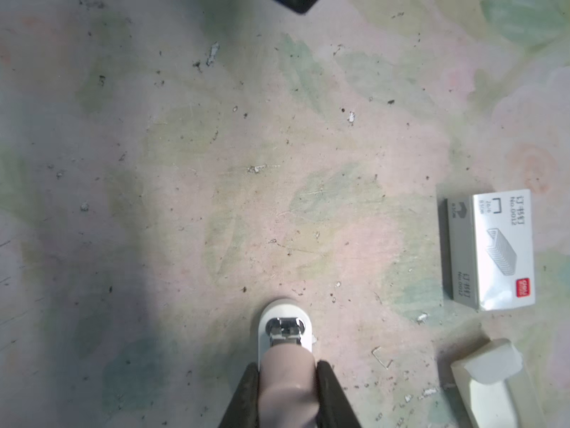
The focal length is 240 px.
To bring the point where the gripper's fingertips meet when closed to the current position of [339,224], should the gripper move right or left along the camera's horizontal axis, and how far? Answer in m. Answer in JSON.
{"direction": "right", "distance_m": 0.030}

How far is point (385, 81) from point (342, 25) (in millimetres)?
36

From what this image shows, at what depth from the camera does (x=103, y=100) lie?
125mm

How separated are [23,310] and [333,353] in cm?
16.2

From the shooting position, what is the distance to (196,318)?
12.4 cm

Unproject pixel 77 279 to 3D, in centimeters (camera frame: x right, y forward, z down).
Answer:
(-10.6, 12.1, 3.2)

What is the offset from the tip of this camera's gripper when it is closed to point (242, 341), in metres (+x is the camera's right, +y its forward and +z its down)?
(-0.023, 0.035, 0.006)

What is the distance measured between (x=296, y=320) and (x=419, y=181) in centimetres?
9.6

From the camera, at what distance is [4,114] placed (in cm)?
12.2

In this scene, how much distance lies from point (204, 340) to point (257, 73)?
0.134 metres

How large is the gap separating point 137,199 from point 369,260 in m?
0.126

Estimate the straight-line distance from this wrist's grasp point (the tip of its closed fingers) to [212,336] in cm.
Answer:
5.2

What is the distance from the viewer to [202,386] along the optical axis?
0.403 feet

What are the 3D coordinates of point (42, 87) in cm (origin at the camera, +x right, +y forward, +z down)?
(-11.8, 12.3, -5.7)

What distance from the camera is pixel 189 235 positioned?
12.5 centimetres

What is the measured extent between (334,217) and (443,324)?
8.5 cm

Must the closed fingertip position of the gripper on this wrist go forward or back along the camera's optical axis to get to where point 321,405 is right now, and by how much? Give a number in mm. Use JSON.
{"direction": "back", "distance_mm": 19}

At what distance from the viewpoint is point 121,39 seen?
126mm

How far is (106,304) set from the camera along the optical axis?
0.399 feet

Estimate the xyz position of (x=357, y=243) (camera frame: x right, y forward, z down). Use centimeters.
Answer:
(4.0, 13.0, 1.6)

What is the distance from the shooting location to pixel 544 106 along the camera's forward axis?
13.7 centimetres

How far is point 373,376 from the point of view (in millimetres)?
128
